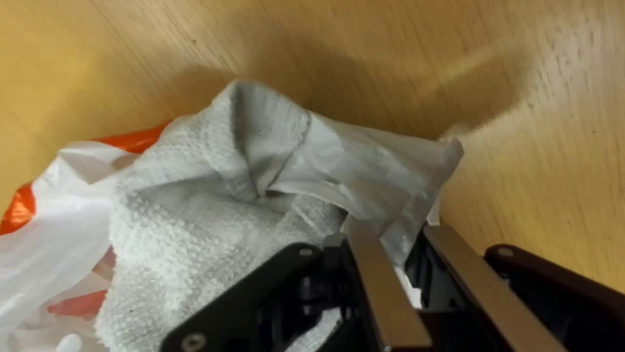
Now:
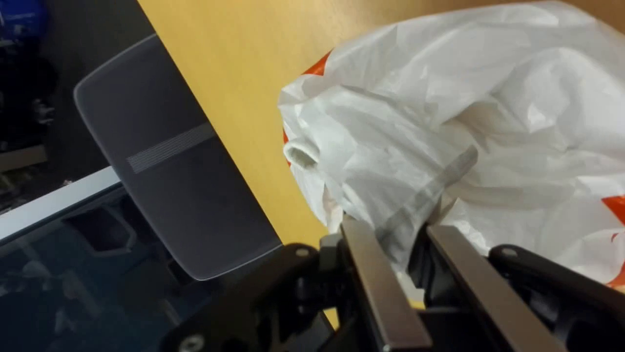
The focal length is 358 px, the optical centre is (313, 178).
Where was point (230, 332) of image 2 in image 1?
on the gripper
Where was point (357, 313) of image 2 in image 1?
on the gripper
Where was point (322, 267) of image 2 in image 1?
on the gripper
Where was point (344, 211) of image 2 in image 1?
moved
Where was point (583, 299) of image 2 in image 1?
on the gripper
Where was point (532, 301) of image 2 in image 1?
on the gripper
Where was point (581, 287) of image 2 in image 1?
on the gripper
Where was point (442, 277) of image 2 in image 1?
on the gripper
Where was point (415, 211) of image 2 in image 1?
moved
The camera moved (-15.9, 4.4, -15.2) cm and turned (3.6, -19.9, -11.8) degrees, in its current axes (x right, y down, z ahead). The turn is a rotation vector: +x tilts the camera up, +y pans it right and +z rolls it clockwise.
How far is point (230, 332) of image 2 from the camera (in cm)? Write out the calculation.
Match in image 1: it moves with the camera, so can't triangulate
Depth ≈ 8.1 cm
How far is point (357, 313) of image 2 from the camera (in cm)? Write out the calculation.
Match in image 1: it moves with the camera, so can't triangulate
Depth ≈ 9.3 cm
